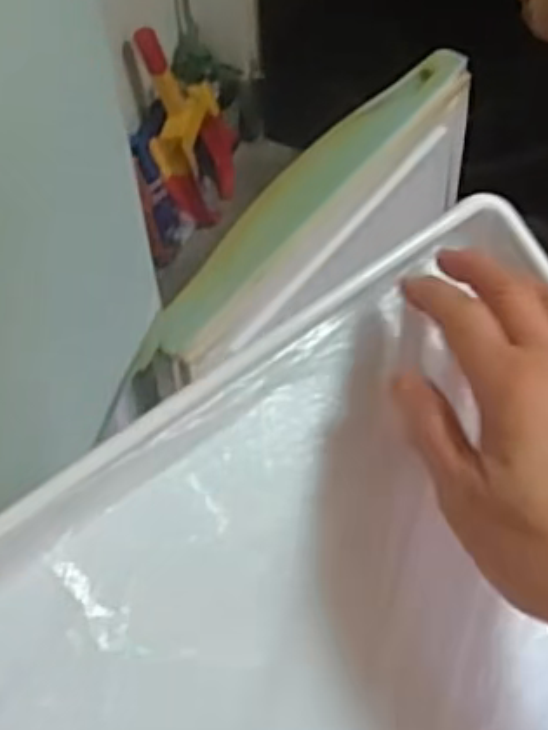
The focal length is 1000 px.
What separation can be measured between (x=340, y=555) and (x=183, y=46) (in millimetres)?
1643

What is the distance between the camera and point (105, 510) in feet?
1.330

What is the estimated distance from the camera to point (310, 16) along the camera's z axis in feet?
6.100

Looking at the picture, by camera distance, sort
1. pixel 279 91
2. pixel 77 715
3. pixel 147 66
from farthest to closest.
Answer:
pixel 279 91, pixel 147 66, pixel 77 715

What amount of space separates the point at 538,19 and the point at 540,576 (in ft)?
4.755

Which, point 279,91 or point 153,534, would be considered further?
point 279,91

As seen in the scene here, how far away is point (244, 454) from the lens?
0.426 meters

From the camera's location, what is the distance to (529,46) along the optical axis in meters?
1.665

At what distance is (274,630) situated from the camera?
41.8 cm

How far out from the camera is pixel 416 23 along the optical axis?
1.776 metres

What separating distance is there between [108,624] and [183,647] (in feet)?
0.102

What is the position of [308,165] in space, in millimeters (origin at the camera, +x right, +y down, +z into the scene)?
(38, -220, 1083)

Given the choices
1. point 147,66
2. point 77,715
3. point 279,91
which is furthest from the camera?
point 279,91

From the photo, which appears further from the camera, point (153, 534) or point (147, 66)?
point (147, 66)

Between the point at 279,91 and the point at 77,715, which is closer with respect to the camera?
the point at 77,715

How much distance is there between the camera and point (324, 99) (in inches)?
78.36

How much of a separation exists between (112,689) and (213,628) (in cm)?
4.3

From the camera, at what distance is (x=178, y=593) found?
41.1 cm

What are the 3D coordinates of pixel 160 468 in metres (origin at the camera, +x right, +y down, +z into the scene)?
(-0.045, 0.041, 0.415)

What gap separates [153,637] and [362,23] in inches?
64.04

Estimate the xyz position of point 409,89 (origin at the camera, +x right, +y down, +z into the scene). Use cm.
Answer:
(16.1, -32.8, 115.1)

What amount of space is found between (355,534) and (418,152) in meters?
0.772

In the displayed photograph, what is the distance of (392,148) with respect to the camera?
1095 millimetres
